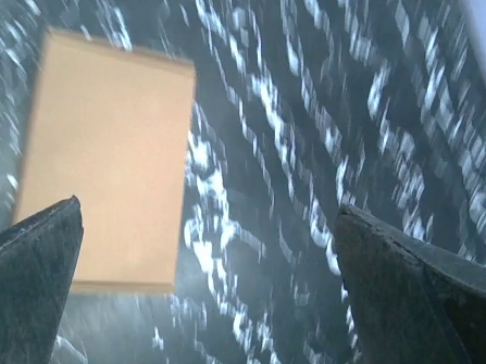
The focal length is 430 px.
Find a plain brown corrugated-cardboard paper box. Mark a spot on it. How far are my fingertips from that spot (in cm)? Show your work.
Where the fingertips would meet: pixel (205, 212), depth: about 14.9 cm
Plain brown corrugated-cardboard paper box: pixel (111, 116), depth: about 35.0 cm
Ahead = object depth - fingertip depth = 35.0 - 14.9 = 20.1 cm
Right of the fingertips: about -7.9 cm
Down from the fingertips: about -5.3 cm
Total distance = sqrt(ahead^2 + right^2 + down^2) = sqrt(20.1^2 + (-7.9)^2 + (-5.3)^2) = 22.2 cm
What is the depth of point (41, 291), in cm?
11.6
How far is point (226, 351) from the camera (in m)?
0.404
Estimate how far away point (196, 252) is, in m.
0.402
